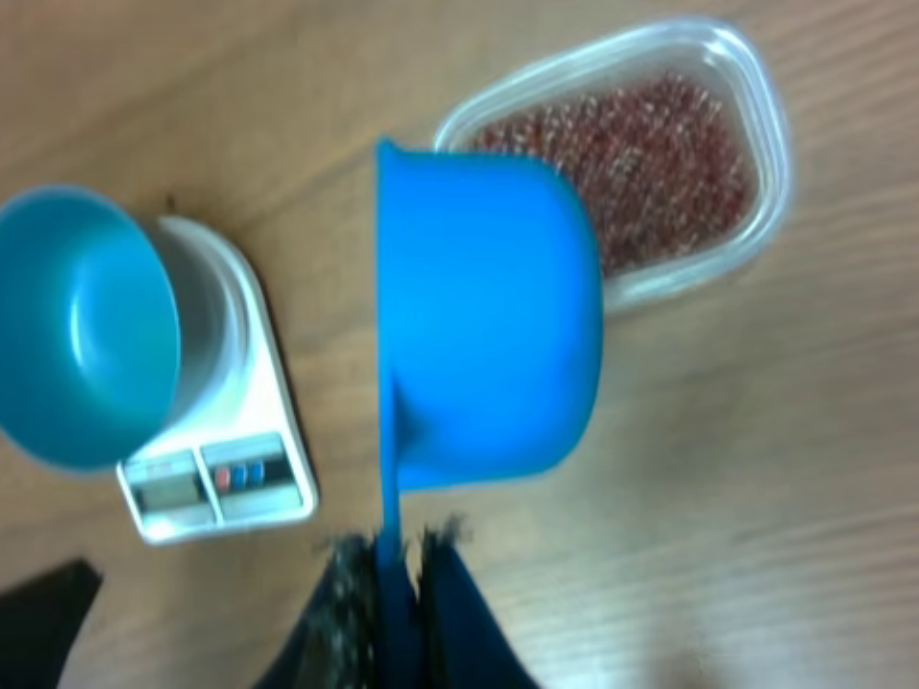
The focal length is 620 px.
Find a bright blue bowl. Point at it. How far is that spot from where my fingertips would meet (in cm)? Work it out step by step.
Where the fingertips would meet: at (413, 569), depth ≈ 9.5 cm
Bright blue bowl: at (68, 304), depth ≈ 42.7 cm
Forward = object depth − fingertip depth = 42.7 − 9.5 = 33.2 cm
Right of the fingertips ≈ -23.9 cm
Down from the fingertips ≈ -6.0 cm
Straight-line distance = √(forward² + right² + down²) = √(33.2² + (-23.9)² + (-6.0)²) = 41.3 cm
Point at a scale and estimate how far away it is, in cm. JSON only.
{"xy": [217, 478], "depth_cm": 43.7}
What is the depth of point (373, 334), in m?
0.410
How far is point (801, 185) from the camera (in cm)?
32.6
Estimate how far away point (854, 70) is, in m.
0.314
